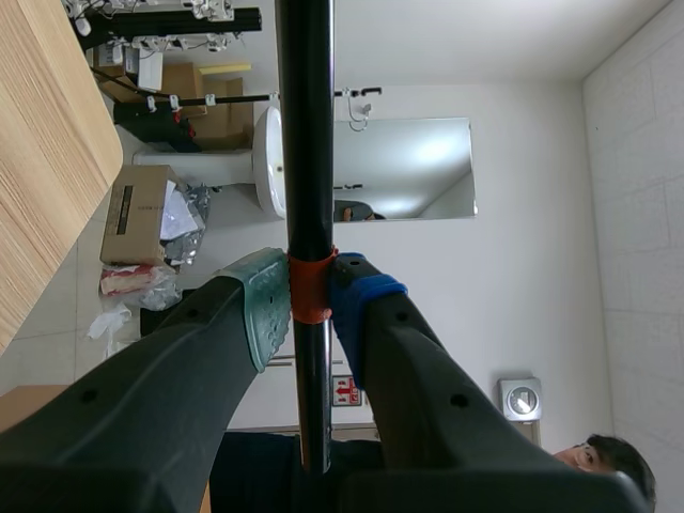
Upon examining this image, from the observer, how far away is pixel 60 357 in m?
1.465

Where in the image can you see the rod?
(308, 160)

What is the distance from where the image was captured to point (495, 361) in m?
2.328

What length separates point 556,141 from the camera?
2.405 meters

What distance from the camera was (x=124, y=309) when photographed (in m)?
1.856

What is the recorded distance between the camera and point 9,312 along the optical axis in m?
0.377

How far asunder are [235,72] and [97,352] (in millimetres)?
1471

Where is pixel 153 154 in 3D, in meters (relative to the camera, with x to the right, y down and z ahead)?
(-0.973, -0.499, 2.072)

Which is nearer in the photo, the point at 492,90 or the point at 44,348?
the point at 44,348

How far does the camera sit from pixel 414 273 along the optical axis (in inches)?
94.03

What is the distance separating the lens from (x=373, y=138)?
245.1 centimetres

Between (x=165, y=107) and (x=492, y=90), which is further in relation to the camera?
(x=492, y=90)

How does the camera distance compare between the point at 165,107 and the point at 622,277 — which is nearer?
the point at 165,107

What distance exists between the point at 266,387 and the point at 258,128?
135.0cm

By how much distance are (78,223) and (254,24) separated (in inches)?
53.18

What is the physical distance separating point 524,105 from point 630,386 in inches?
64.33

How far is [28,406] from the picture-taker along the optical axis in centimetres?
117.9

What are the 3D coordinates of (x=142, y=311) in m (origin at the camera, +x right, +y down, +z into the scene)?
(-0.998, 0.277, 2.016)
